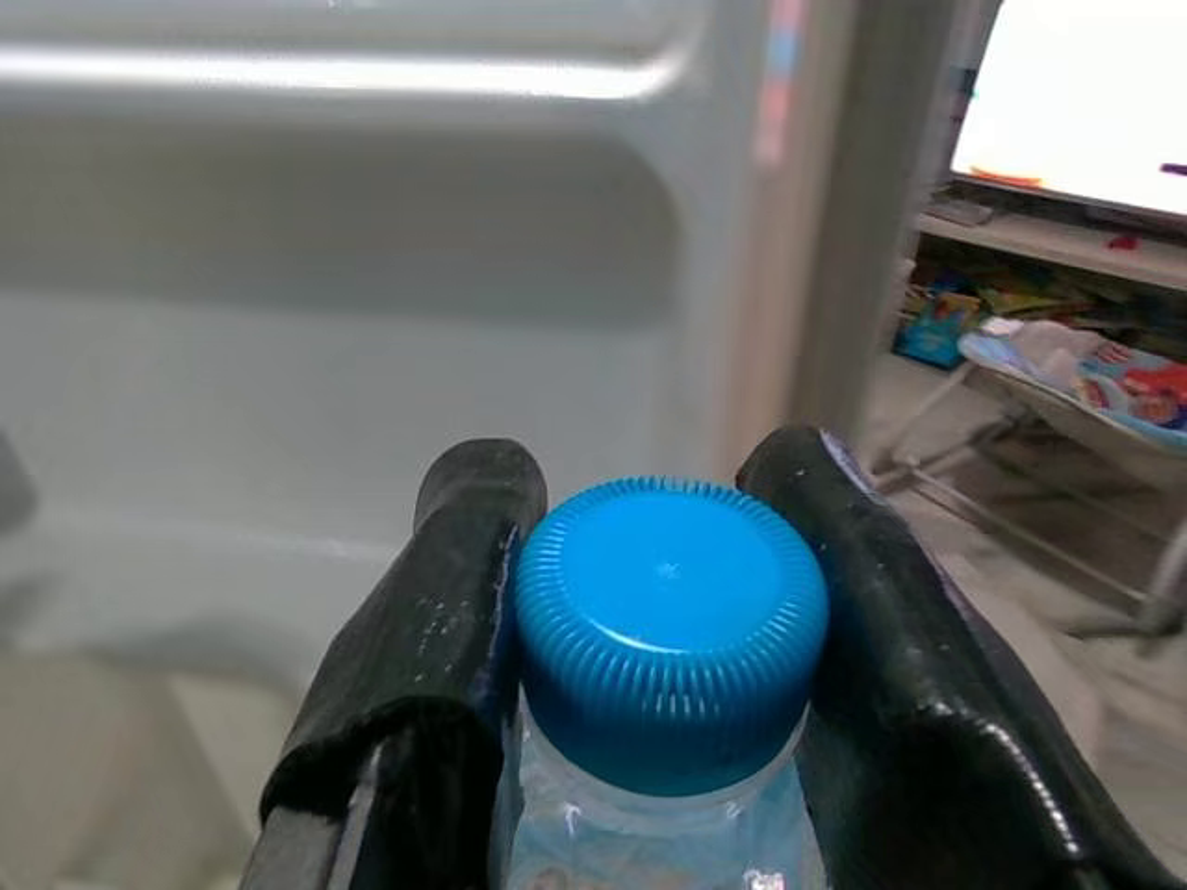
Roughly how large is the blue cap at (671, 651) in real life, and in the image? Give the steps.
Actual size ~ 3.1 cm
Endpoints: (671, 479), (671, 794)
Apparent size = 794 - 479 = 315 px
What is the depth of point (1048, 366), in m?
1.200
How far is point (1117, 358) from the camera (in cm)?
128.9
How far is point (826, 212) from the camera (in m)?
0.210
